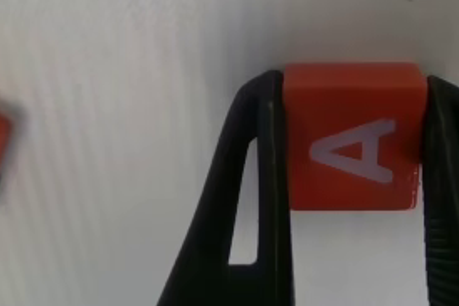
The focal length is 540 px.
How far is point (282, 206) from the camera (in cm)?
9.0
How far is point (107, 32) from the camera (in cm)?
11.8
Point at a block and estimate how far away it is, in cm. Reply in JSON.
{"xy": [354, 134], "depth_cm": 11.3}
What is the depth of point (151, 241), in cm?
14.1
